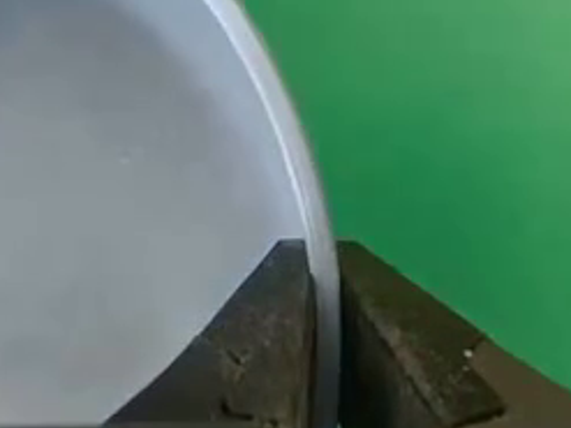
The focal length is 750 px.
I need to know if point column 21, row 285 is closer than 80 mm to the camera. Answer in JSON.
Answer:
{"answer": false}
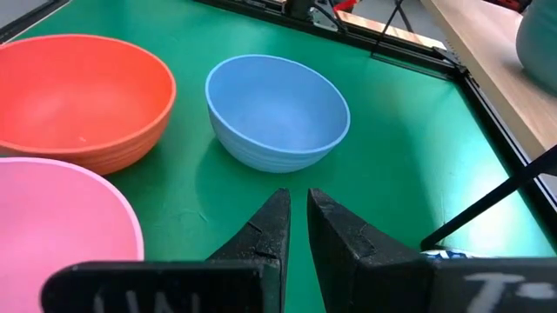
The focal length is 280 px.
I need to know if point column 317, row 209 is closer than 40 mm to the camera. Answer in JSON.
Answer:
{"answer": false}
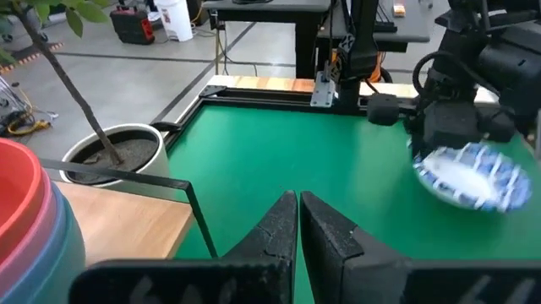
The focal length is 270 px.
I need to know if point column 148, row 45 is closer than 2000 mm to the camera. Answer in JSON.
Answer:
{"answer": false}
